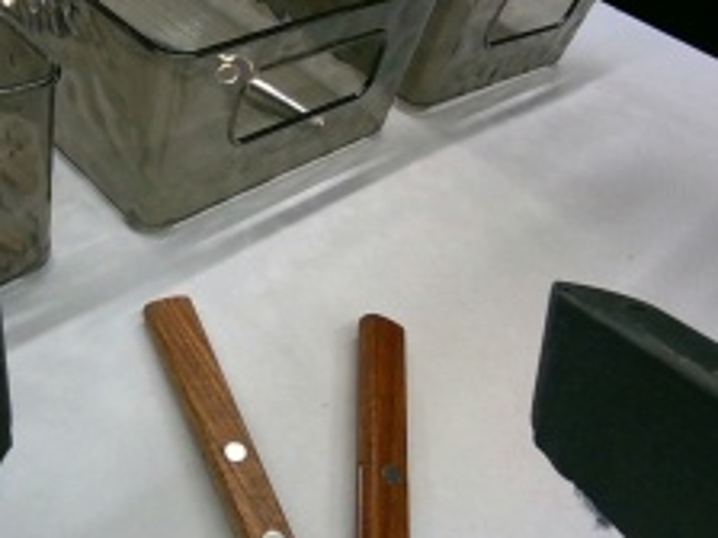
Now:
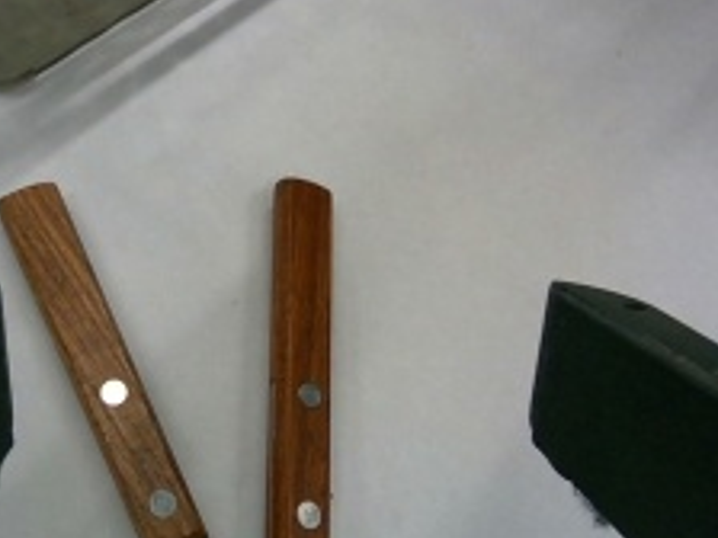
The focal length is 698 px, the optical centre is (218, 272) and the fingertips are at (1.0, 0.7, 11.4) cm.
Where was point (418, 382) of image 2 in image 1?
[478, 486]
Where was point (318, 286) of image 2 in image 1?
[396, 395]
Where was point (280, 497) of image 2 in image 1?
out of view
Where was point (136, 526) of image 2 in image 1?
out of view
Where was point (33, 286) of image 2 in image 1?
[171, 368]
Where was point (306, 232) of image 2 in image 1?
[385, 353]
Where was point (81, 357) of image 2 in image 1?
[210, 423]
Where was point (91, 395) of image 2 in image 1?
[217, 452]
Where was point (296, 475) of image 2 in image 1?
[381, 536]
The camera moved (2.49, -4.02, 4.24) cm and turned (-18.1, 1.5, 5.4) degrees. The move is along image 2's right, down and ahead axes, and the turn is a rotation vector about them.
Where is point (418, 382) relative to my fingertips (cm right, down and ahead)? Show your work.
Match in image 1: (478, 486)
Lens distortion: small
With the camera's turn undone = (478, 486) rotated by (18.1, -1.5, -5.4) degrees = (456, 236)
Shift in y = 236 - 382 = -146 px
Pixels from centre = 236 - 272 = -36 px
Depth = (focal length * move down - pixels from centre * move ahead) / shift = (698 * (-4.02) - (-36) * 4.24) / (-146) = (-2805.96 - (-152.64)) / (-146) = -2653.32 / (-146) = 18.2 cm
Right of the camera = (x - centre x) * depth / focal length = (418 - 218) * 18.2 / 698 = 5.2 cm
Down from the camera = (y - centre y) * depth / focal length = (382 - 272) * 18.2 / 698 = 2.9 cm
From the fingertips = (right, down, depth) - fingertips = (5.2, 2.9, 18.2) - (1.0, 0.7, 11.4) = (4.2, 2.2, 6.8) cm
Is that point where the fingertips would close? no
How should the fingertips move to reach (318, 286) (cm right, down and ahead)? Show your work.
Match in image 1: (396, 395)
Lens distortion: small
With the camera's turn undone = (396, 395) rotated by (18.1, -1.5, -5.4) degrees = (377, 156)
Shift in y = 156 - 286 = -130 px
Pixels from centre = 156 - 272 = -116 px
Depth = (focal length * move down - pixels from centre * move ahead) / shift = (698 * (-4.02) - (-116) * 4.24) / (-130) = (-2805.96 - (-491.84)) / (-130) = -2314.12 / (-130) = 17.8 cm
Right of the camera = (x - centre x) * depth / focal length = (318 - 218) * 17.8 / 698 = 2.6 cm
Down from the camera = (y - centre y) * depth / focal length = (286 - 272) * 17.8 / 698 = 0.4 cm
From the fingertips = (right, down, depth) - fingertips = (2.6, 0.4, 17.8) - (1.0, 0.7, 11.4) = (1.6, -0.3, 6.4) cm
Is that point where the fingertips would close? no
